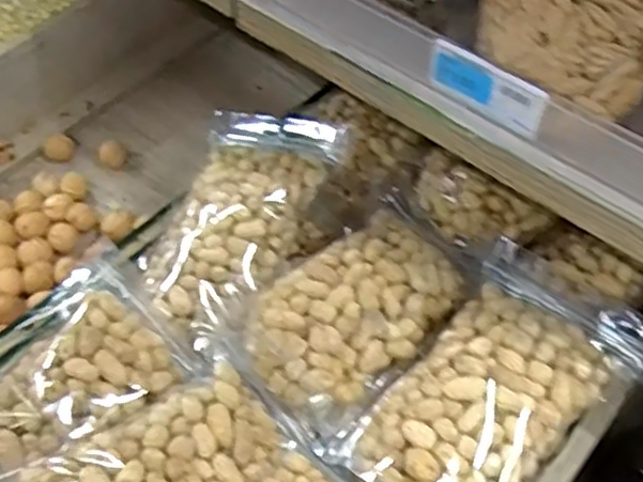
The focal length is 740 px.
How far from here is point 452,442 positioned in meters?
0.478

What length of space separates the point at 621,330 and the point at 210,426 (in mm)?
294

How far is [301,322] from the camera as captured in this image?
1.704ft

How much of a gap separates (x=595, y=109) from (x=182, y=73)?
574mm

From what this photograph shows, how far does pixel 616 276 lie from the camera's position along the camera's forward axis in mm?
618

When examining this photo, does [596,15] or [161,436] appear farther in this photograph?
[161,436]

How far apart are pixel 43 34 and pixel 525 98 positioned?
1.837 ft

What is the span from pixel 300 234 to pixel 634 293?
0.916ft

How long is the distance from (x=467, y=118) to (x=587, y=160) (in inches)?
3.10

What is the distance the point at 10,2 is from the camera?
0.989 meters

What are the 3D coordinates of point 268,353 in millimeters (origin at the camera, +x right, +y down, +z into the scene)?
(-38, 79, 517)

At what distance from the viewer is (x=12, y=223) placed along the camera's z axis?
2.497ft

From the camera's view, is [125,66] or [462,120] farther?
[125,66]

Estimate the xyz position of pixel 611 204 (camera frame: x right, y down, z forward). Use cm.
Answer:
(17.3, -2.2, 45.4)

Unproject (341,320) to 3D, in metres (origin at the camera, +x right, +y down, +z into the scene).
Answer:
(0.015, 0.057, 0.536)

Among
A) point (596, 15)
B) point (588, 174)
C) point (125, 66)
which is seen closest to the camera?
point (596, 15)

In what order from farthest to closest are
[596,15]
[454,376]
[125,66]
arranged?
[125,66] → [454,376] → [596,15]

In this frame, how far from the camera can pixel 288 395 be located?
20.95 inches

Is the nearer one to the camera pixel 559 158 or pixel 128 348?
pixel 559 158

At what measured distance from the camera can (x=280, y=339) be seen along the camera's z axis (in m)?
0.514

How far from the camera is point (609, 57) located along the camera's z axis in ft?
1.315

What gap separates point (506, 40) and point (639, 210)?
0.126 metres

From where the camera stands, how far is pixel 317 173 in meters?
0.624
